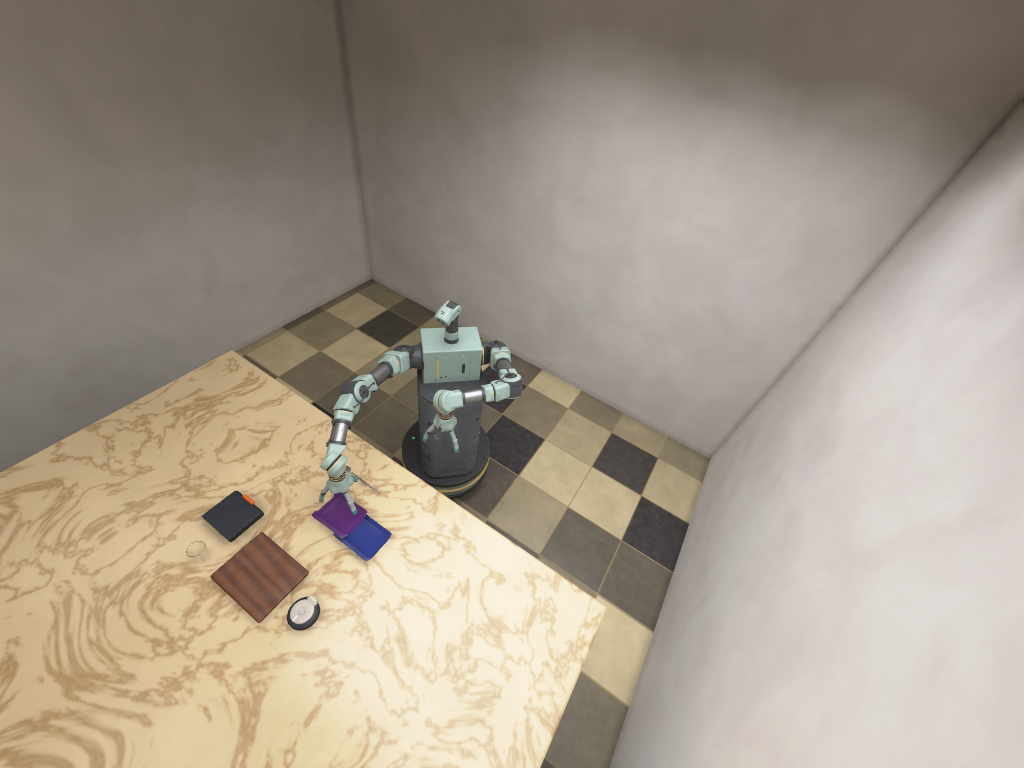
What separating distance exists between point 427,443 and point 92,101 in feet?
7.408

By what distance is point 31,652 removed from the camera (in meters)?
1.240

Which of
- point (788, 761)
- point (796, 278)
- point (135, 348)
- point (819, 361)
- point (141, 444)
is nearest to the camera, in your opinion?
point (788, 761)

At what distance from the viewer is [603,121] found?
2.216 metres

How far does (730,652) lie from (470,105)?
3.037m

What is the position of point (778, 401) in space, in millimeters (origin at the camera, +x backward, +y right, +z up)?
(-2294, 1481, -97)

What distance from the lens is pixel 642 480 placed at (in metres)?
2.902

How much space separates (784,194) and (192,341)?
3701mm

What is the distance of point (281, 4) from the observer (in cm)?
239.5

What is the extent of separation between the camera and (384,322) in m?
3.679

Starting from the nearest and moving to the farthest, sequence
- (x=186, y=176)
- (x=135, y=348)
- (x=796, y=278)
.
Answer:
(x=796, y=278)
(x=186, y=176)
(x=135, y=348)

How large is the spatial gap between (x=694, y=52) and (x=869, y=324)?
4.650ft

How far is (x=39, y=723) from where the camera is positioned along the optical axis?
1141mm

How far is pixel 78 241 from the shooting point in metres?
2.134

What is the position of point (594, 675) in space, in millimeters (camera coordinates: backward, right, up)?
(-2063, 412, -1456)

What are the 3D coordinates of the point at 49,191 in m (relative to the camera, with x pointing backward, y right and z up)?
(-1.963, -2.199, 0.915)

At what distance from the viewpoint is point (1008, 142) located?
1.406 meters

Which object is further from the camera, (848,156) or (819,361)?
(819,361)

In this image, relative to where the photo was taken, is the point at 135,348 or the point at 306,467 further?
the point at 135,348

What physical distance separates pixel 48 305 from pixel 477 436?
2336 millimetres

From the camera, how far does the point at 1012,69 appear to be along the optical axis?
1.444m

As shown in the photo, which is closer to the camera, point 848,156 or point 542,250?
point 848,156

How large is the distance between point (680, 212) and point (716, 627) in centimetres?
199.8
